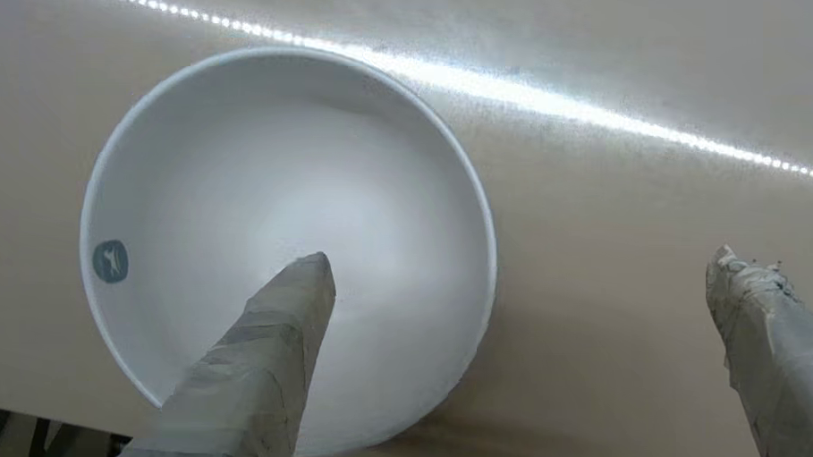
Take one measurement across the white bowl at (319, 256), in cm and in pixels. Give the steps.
True span ≈ 11.5 cm
Edges: (93, 174), (488, 317)
Span in pixels = √((488 - 93)² + (317 - 174)²) = 420 px
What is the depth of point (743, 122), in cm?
21.9
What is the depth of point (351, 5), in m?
0.202
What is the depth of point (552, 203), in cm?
22.0
